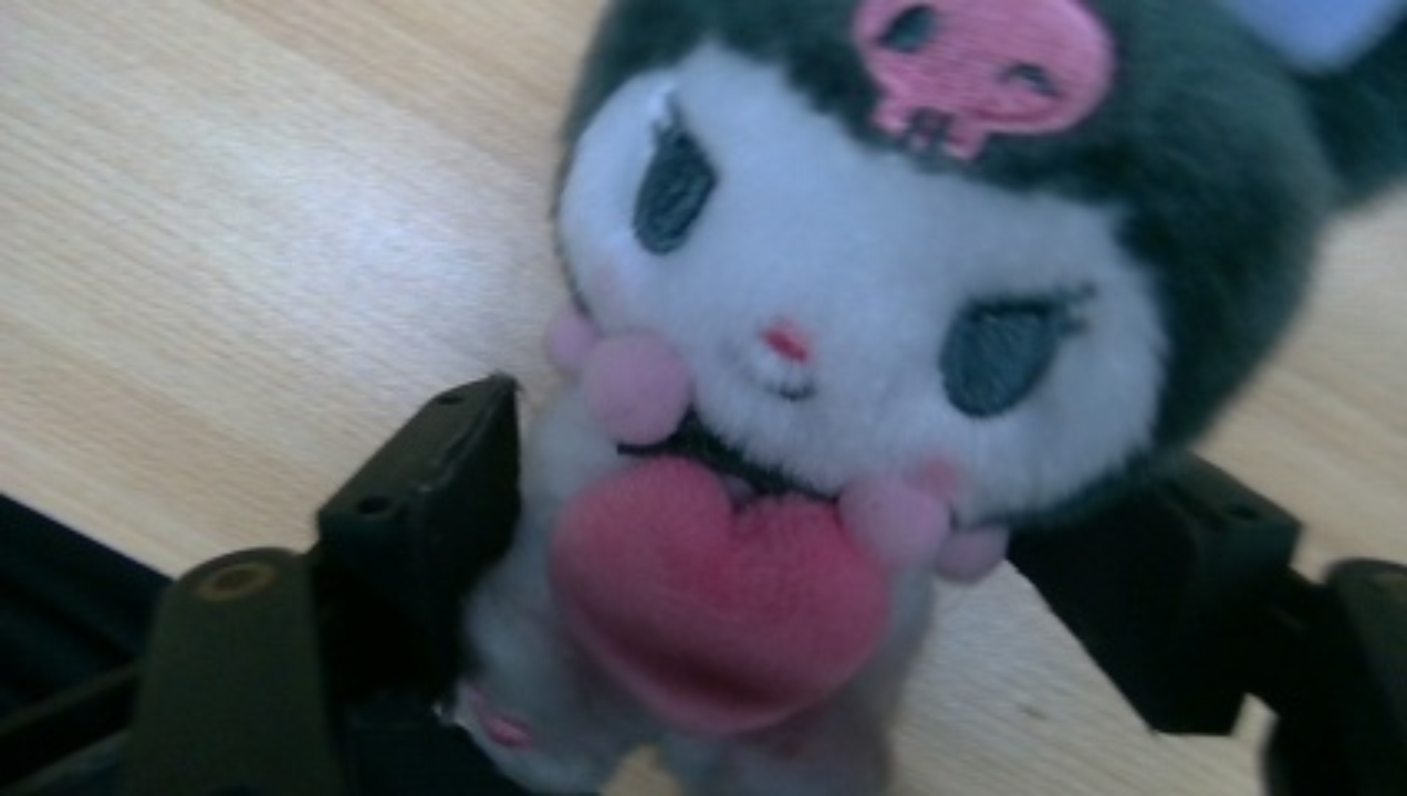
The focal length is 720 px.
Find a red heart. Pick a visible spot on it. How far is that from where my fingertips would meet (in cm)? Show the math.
Where the fingertips would meet: pixel (759, 439), depth ≈ 11.2 cm
Red heart: pixel (721, 588), depth ≈ 5.5 cm
Ahead = object depth - fingertip depth = 5.5 - 11.2 = -5.7 cm
Right of the fingertips ≈ -0.7 cm
Down from the fingertips ≈ 0.8 cm
Distance = √(ahead² + right² + down²) = √((-5.7)² + (-0.7)² + 0.8²) = 5.8 cm
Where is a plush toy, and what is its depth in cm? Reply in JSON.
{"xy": [864, 333], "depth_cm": 5.1}
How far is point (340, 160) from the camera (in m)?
0.106
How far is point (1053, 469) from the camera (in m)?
0.052
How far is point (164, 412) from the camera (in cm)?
11.9
